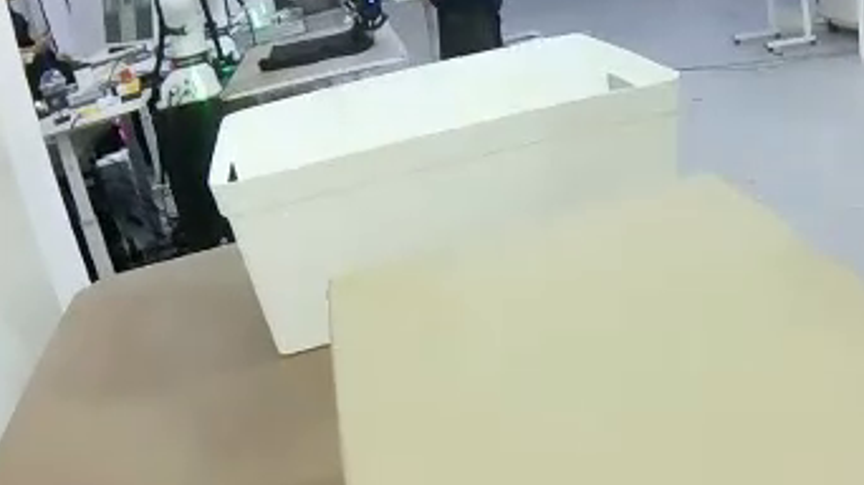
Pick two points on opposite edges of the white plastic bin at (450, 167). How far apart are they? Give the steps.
Actual span ≈ 33.4 cm
Edges: (241, 243), (678, 77)
Span in pixels = √((678 - 241)² + (243 - 77)²) = 467 px
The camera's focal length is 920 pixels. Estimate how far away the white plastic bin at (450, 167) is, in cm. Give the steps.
Distance = focal length × actual span / span in pixels = 920 × 33.4 / 467 = 65.8 cm
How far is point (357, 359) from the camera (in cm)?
38.7
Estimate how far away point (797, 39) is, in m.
5.570
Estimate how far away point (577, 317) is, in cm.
38.9
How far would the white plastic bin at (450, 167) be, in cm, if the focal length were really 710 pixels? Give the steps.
Distance = focal length × actual span / span in pixels = 710 × 33.4 / 467 = 50.8 cm
